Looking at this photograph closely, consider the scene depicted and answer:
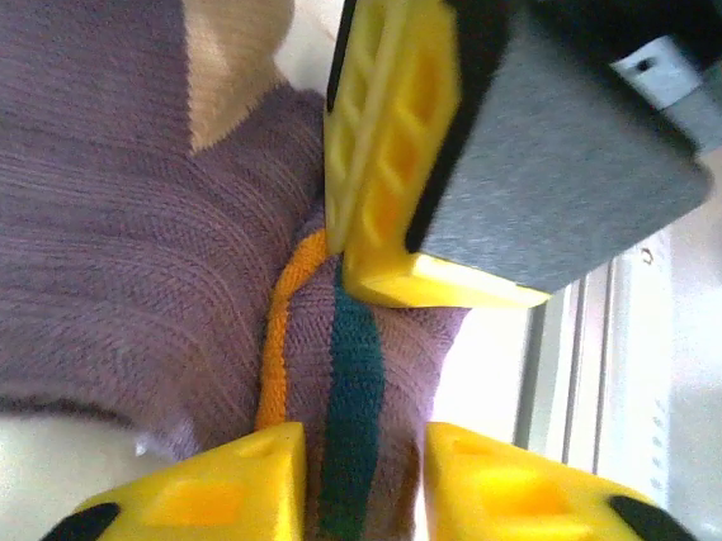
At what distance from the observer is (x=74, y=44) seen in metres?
0.093

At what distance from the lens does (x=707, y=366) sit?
1.226 feet

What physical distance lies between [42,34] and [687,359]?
1.282 feet

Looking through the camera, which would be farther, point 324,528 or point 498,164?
point 324,528

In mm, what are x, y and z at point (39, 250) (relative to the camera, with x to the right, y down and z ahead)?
(-55, -3, 85)

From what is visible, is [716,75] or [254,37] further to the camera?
[254,37]

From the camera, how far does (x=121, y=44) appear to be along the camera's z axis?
9.8cm

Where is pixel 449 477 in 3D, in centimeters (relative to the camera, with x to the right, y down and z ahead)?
(1.3, 2.9, 7.1)

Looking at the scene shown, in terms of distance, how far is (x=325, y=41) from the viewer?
14.2cm

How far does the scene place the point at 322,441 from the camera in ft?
0.309

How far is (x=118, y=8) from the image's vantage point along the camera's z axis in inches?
3.84

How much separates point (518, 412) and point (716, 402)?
0.945 feet

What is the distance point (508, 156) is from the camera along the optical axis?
6.7 centimetres

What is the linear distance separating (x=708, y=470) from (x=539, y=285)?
0.349 m

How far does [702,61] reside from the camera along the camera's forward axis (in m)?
0.071

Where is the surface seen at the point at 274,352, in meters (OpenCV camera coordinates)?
(-0.018, 0.017, 0.105)

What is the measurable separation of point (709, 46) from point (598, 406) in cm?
20.0

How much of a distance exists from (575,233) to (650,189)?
13 mm

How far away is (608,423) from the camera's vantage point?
0.239 metres

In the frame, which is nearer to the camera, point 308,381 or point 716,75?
point 716,75

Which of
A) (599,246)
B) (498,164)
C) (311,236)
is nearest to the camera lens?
(498,164)

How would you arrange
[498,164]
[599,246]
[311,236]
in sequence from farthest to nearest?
[311,236]
[599,246]
[498,164]
